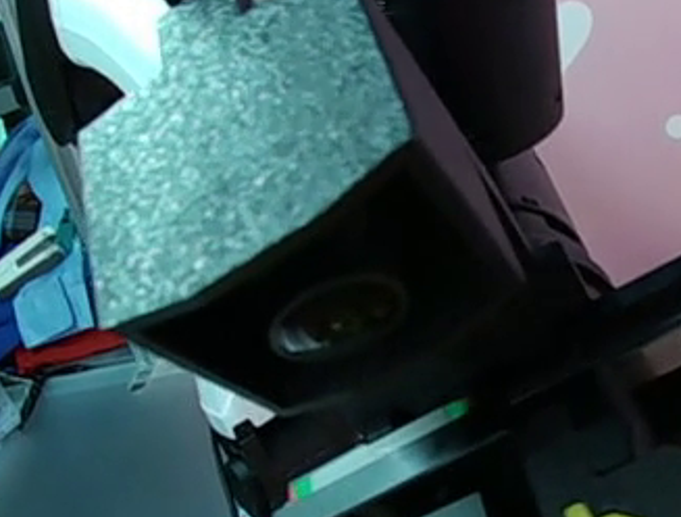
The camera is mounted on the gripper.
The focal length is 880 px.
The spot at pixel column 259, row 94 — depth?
about 9.8 cm

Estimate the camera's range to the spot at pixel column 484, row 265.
about 11.1 cm

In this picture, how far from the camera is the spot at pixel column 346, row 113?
about 9.1 cm

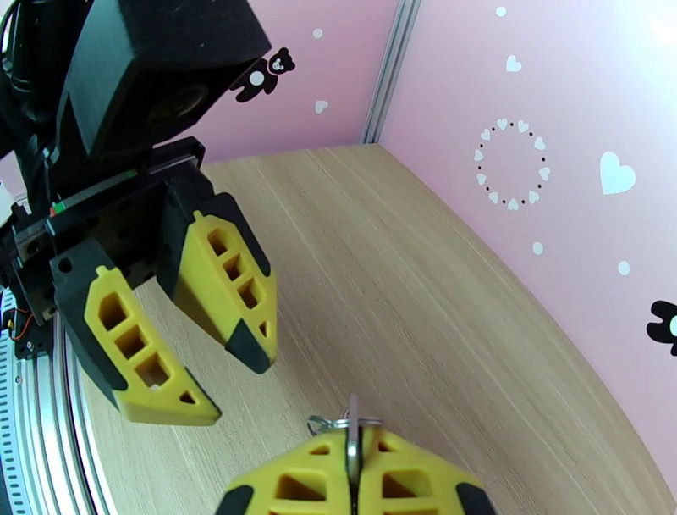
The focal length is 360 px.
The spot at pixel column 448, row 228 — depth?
about 66.6 cm

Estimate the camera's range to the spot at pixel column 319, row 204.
about 62.2 cm

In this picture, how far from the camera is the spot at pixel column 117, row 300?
about 9.7 cm

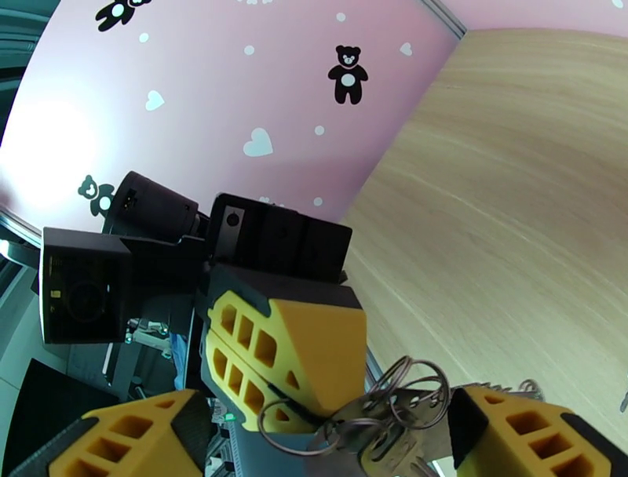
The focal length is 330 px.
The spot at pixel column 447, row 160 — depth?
about 54.1 cm

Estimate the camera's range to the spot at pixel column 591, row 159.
about 29.7 cm

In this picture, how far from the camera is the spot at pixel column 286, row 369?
about 9.1 cm

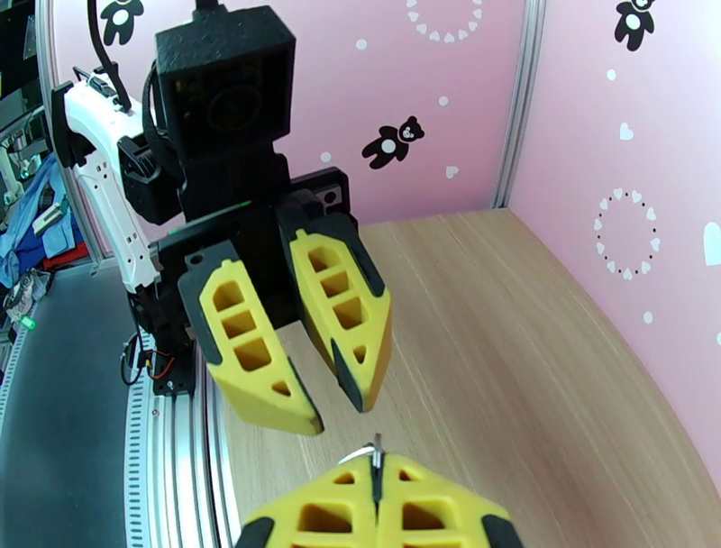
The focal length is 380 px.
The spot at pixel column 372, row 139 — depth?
about 78.0 cm

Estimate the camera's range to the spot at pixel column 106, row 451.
about 38.9 cm

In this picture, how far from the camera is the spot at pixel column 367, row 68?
about 67.8 cm

